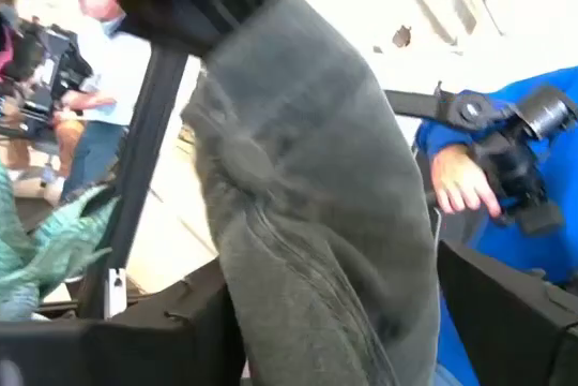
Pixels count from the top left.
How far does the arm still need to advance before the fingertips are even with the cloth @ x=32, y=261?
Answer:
19.0cm forward.
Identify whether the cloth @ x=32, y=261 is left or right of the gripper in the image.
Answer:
The answer is left.
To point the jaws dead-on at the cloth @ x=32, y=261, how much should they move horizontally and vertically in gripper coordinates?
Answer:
You'd move 29.5cm left and 11.6cm down.
